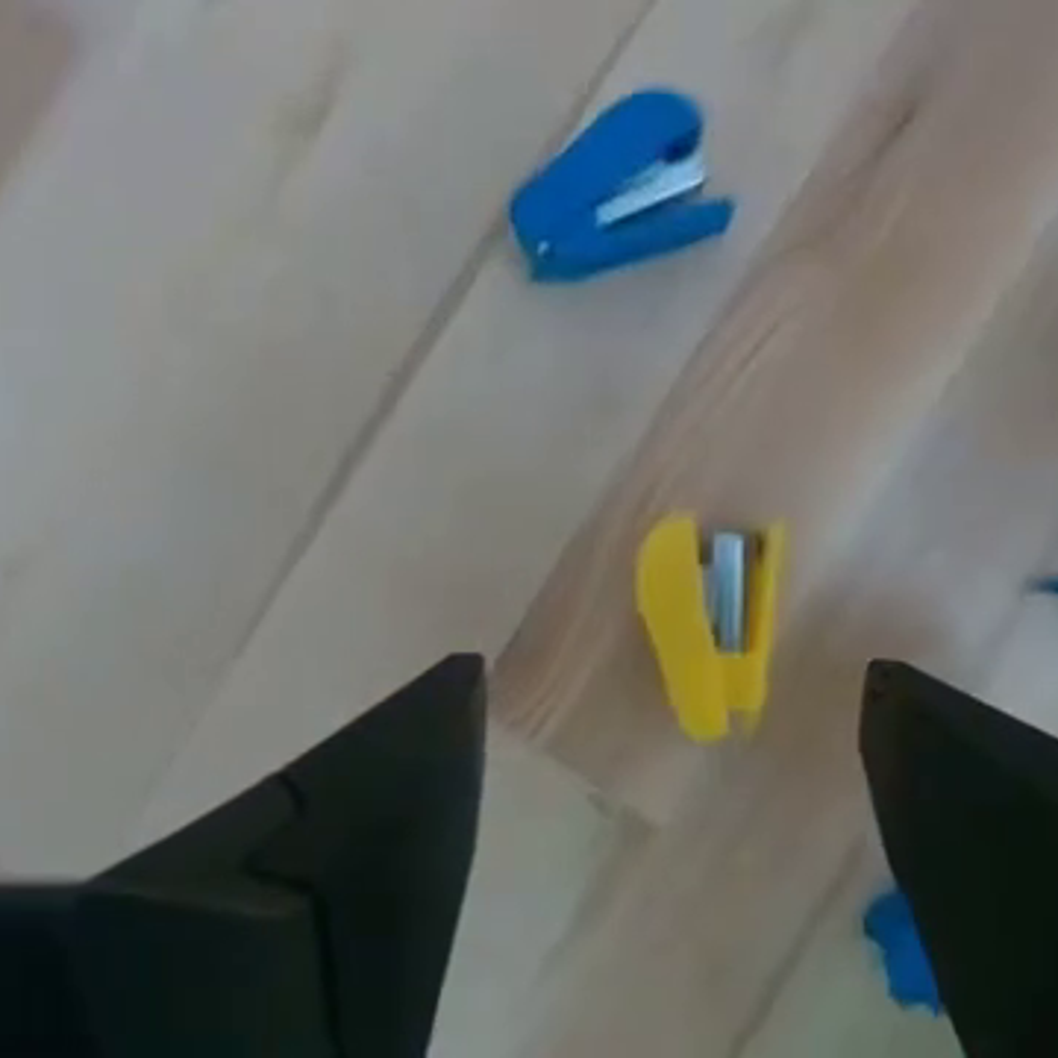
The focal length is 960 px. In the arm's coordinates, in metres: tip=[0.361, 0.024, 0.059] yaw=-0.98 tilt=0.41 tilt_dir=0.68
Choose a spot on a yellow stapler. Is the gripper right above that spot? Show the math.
Yellow stapler: at (706, 577)
Where the gripper would land: (659, 655)
Error right in the image ≈ 0.009 m
Error up in the image ≈ 0.013 m
Image right, in the arm's axes = (cos(yaw), sin(yaw)) = (cos(-0.98), sin(-0.98)) = (0.557, -0.830)
Image up, in the arm's axes = (-sin(yaw), cos(yaw)) = (0.830, 0.557)
Move = error right * image right + error up * image up = 0.009 * (0.557, -0.830) + 0.013 * (0.830, 0.557) = (0.016, 0.000) m
Goal = tip + move = (0.361, 0.024) + (0.016, 0.000) = (0.377, 0.024) m
Distance to move = sqrt(0.016^2 + 0.000^2) = 0.016 m
Lined up (within 0.02 m)? 0.016 < 0.02, so yes
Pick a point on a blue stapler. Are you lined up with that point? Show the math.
Blue stapler: at (606, 210)
Where the gripper would land: (659, 655)
Error right in the image ≈ -0.010 m
Error up in the image ≈ 0.079 m
Image right, in the arm's axes = (cos(yaw), sin(yaw)) = (cos(-0.98), sin(-0.98)) = (0.557, -0.830)
Image up, in the arm's axes = (-sin(yaw), cos(yaw)) = (0.830, 0.557)
Move = error right * image right + error up * image up = -0.010 * (0.557, -0.830) + 0.079 * (0.830, 0.557) = (0.060, 0.052) m
Goal = tip + move = (0.361, 0.024) + (0.060, 0.052) = (0.421, 0.076) m
Distance to move = sqrt(0.060^2 + 0.052^2) = 0.079 m
Lined up (within 0.02 m)? 0.079 >= 0.02, so no
